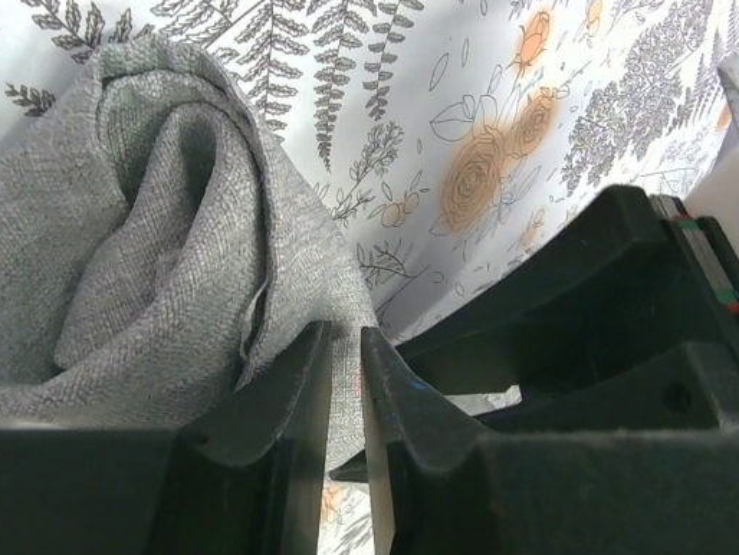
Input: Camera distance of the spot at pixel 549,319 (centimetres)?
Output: It's roughly 18.0 centimetres from the lens.
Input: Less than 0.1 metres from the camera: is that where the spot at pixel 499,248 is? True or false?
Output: False
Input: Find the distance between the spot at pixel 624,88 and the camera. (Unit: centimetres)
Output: It's roughly 29.3 centimetres from the lens.
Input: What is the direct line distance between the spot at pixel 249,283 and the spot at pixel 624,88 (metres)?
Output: About 0.256 metres, straight-line.
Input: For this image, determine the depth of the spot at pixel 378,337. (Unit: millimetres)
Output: 129 millimetres from the camera.
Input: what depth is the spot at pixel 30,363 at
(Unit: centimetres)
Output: I'd say 10.9 centimetres.
